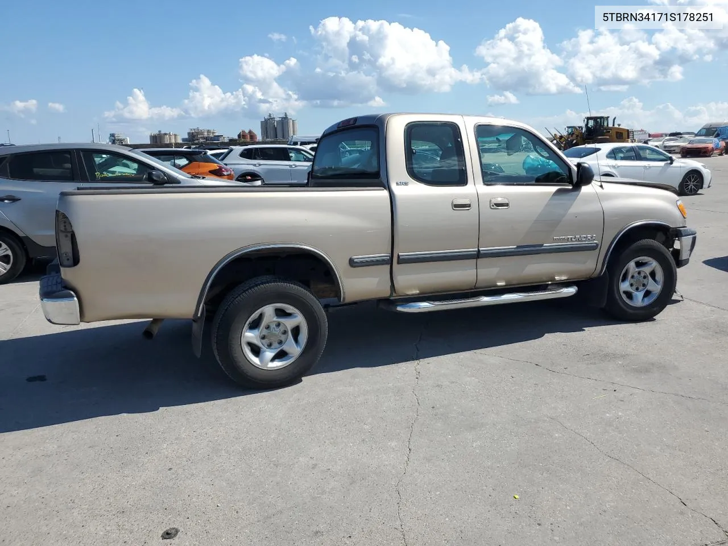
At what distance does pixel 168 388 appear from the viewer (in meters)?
4.54

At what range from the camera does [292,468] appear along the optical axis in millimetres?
3395

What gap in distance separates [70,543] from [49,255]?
252 inches

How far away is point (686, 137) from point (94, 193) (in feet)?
172

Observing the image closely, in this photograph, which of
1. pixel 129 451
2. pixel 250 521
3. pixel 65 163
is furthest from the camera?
pixel 65 163

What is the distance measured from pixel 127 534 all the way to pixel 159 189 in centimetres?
218

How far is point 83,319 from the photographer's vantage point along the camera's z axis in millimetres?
4039

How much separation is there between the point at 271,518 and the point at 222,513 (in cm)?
25

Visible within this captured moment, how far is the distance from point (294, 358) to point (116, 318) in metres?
1.27

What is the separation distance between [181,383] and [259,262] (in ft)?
3.64

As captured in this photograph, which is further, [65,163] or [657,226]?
[65,163]

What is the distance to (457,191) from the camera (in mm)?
4898

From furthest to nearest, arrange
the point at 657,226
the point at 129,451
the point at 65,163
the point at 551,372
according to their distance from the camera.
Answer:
1. the point at 65,163
2. the point at 657,226
3. the point at 551,372
4. the point at 129,451

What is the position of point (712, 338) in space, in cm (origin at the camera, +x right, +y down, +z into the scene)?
(311, 59, 541)

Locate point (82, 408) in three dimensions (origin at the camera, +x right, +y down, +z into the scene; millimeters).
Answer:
(-1965, 948, 4227)

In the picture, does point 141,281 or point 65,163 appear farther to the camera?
point 65,163

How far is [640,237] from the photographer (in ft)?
19.1

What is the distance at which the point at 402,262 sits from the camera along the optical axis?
186 inches

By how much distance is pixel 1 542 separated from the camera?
280 cm

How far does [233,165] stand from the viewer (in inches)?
661

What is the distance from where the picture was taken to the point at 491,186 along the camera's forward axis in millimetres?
5051

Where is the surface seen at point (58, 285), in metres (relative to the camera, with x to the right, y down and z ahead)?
(-2.07, 0.09, 4.11)

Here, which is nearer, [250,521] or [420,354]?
[250,521]
